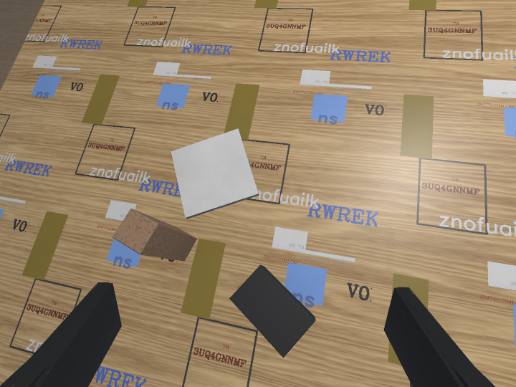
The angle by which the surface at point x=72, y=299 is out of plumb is 90 degrees.
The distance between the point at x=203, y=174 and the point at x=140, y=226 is 0.117 m.
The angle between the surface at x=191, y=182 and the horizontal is 0 degrees.
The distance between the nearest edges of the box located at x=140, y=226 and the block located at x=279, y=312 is 0.069 m.
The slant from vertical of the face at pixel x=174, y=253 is 0 degrees.
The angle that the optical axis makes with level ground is 71 degrees.
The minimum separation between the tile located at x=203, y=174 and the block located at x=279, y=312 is 0.077 m.
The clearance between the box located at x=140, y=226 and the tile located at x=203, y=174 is 0.014 m.
